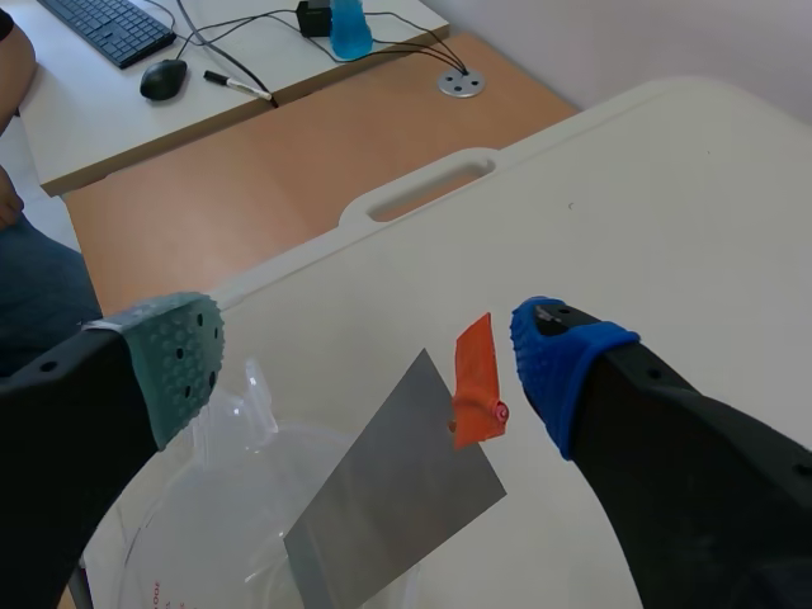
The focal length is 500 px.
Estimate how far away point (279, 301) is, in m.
0.305
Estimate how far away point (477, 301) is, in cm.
30.2
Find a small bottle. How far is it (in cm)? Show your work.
Location: (350, 37)
Edge pixels: (331, 29), (369, 29)
Size in the image = 369 - 331 = 38 px
Real size: about 6.1 cm
Depth = focal length * real size / size in the image = 500 * 6.1 / 38 = 80.3 cm
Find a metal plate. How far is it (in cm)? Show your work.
Location: (454, 83)
Edge pixels: (438, 83), (485, 83)
Size in the image = 485 - 438 = 47 px
Real size: about 7.3 cm
Depth = focal length * real size / size in the image = 500 * 7.3 / 47 = 77.7 cm
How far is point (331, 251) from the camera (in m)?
0.322
